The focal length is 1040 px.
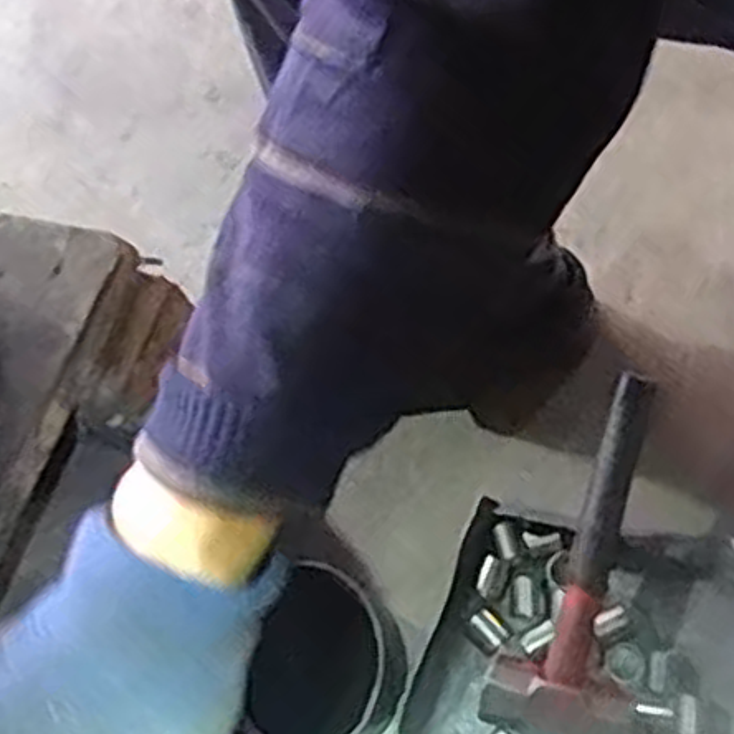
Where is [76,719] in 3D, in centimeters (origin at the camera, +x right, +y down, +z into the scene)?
(-8.0, 9.9, 31.7)

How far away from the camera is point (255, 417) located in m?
0.328

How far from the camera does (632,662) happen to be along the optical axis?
2.358 feet

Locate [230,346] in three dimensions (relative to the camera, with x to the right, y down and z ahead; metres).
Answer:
(-0.042, -0.007, 0.338)

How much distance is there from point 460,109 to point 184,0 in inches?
32.38

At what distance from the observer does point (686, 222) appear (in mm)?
837

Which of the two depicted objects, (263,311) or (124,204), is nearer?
(263,311)

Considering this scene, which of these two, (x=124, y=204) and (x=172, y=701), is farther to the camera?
(x=124, y=204)

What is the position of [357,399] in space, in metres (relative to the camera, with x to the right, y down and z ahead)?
(-0.002, 0.010, 0.349)

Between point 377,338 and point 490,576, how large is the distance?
0.455 metres

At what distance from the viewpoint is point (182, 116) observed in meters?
1.027

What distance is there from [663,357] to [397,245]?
0.538m

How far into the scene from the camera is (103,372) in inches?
30.52

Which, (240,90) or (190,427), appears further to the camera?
(240,90)

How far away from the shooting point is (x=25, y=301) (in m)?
0.769

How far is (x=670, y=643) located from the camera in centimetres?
71.2

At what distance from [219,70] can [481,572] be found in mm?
563

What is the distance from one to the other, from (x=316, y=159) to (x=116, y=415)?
49.5 centimetres

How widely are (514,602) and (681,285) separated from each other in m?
0.291

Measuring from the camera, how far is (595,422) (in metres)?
0.814

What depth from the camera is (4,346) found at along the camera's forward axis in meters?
0.748
